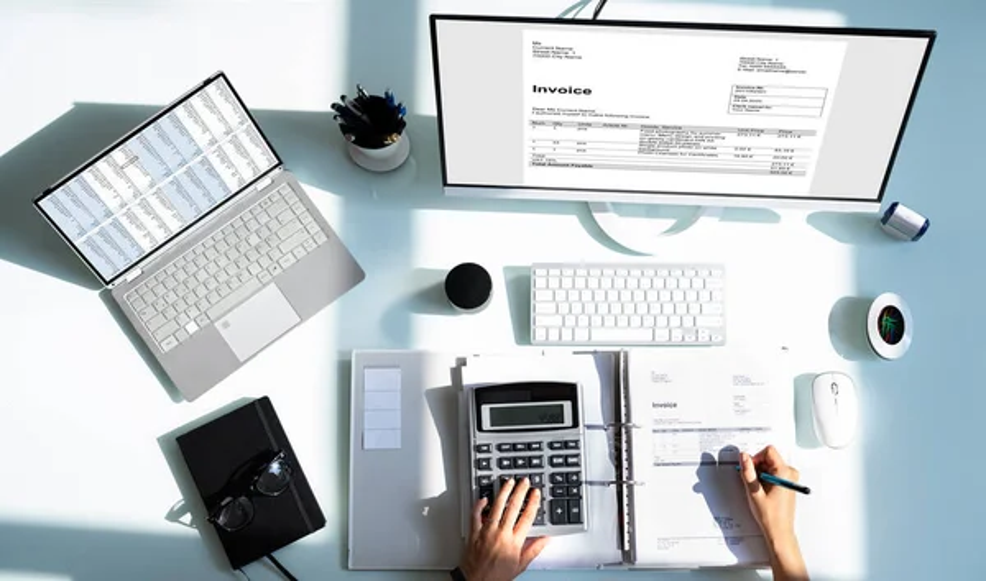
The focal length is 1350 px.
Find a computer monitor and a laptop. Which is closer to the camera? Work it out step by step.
Computer monitor: at (672, 109), depth ≈ 174.0 cm
Laptop: at (202, 237), depth ≈ 191.6 cm
Comparison: 174.0 < 191.6
Closer to the camera: computer monitor
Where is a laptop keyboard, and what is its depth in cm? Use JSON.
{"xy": [225, 268], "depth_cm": 191.0}
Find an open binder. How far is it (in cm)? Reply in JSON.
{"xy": [626, 457], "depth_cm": 185.7}
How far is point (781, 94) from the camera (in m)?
1.72
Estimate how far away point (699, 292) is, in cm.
190.1
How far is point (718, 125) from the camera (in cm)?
175.5
